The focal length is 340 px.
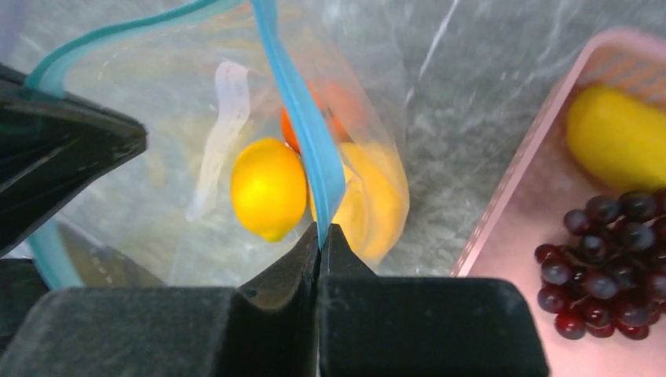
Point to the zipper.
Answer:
(302,133)

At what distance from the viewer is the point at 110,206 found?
419 millimetres

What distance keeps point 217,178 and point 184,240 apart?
0.09m

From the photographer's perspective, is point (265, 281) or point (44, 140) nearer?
point (265, 281)

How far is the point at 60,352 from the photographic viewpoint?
3.0 centimetres

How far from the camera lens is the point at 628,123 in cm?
24.7

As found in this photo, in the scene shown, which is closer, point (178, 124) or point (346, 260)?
point (346, 260)

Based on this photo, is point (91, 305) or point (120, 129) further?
point (120, 129)

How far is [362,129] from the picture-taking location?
0.32 metres

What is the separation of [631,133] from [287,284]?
28.7 centimetres

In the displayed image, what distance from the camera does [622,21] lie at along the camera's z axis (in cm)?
28.7

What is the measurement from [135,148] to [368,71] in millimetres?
241

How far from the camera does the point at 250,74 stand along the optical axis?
1.206ft

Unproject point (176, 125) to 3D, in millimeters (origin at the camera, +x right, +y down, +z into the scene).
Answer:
(-189, -72, 393)

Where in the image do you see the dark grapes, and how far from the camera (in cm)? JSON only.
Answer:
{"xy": [609, 263], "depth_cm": 24.5}

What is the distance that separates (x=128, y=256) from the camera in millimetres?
415

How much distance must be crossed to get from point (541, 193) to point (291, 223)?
22.2 cm

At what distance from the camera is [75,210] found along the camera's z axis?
17.04 inches

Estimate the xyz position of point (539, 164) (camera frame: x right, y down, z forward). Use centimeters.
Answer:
(17.9, -2.0, 30.2)
